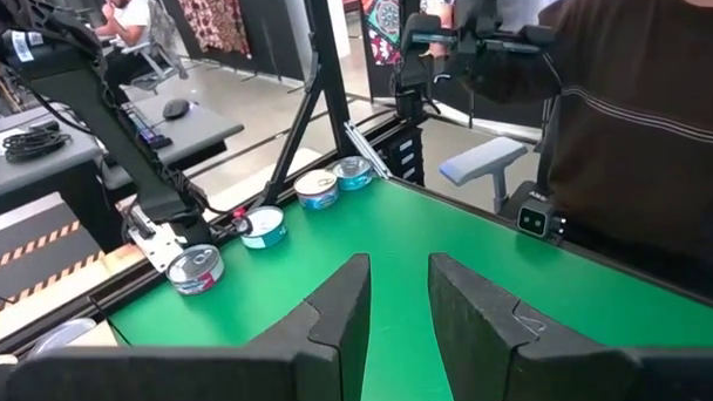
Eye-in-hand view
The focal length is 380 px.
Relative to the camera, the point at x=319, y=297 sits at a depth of 3.0 inches.
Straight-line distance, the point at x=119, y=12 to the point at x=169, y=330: 158.1 inches.
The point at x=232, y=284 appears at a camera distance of 24.3 inches.
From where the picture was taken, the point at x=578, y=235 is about 25.7 inches away.
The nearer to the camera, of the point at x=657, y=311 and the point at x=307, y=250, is the point at x=657, y=311.
